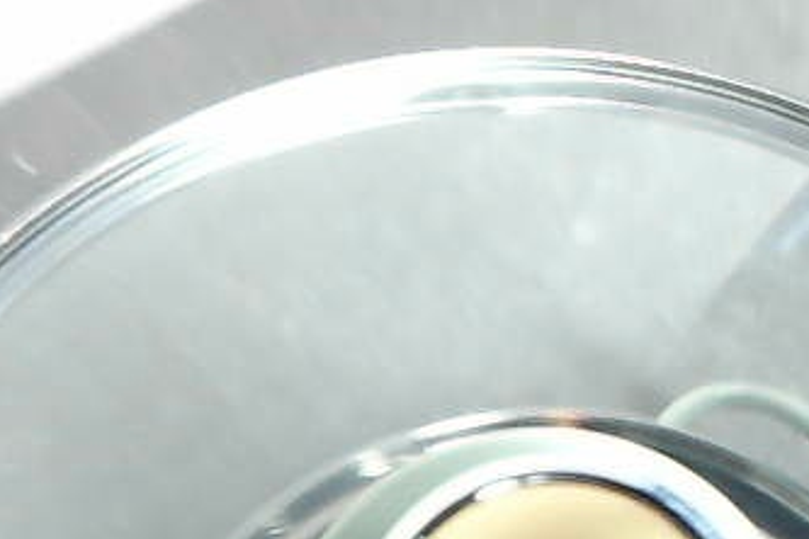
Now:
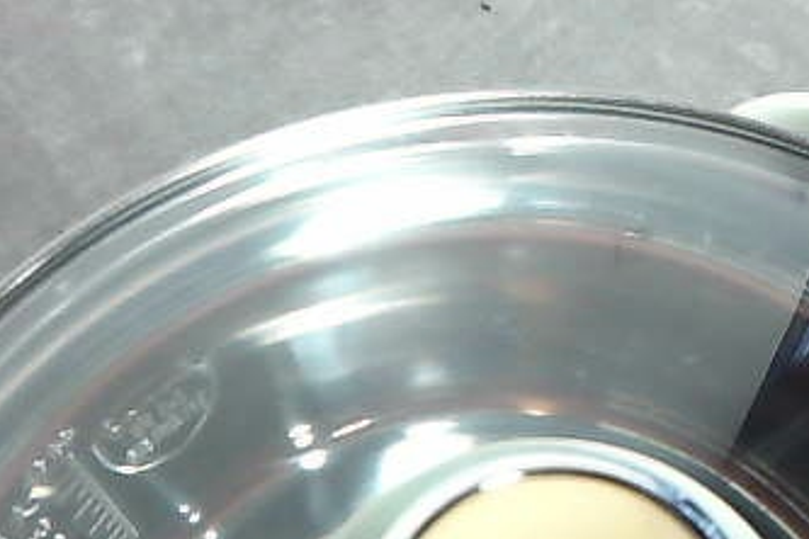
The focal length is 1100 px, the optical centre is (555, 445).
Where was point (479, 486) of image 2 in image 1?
moved
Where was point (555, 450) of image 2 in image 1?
moved
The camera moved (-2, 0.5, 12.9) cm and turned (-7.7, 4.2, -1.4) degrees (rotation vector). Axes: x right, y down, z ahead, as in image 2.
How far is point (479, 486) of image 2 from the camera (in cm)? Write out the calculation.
In image 1: it moved, so can't triangulate
Estimated depth ≈ 11.5 cm
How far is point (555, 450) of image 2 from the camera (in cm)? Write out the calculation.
In image 1: it moved, so can't triangulate
Estimated depth ≈ 11.9 cm
